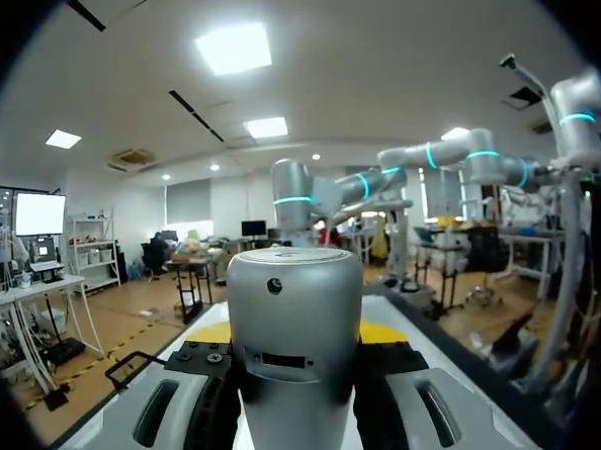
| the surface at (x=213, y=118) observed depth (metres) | 2.65 |
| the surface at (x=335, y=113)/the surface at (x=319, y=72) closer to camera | surface at (x=319, y=72) |
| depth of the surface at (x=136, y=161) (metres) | 3.32 |
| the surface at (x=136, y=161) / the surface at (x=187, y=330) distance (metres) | 4.49 |
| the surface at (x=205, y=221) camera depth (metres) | 4.91 |
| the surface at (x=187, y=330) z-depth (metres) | 0.48 |
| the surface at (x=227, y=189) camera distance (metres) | 4.96 |
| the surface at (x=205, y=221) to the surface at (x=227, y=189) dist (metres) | 0.95 |
